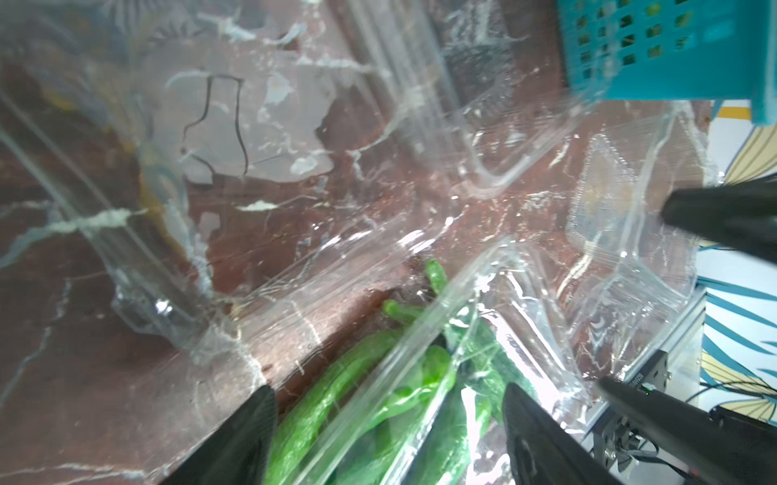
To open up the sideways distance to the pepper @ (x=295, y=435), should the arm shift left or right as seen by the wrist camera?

right

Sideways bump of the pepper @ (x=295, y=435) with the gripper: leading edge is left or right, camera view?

left

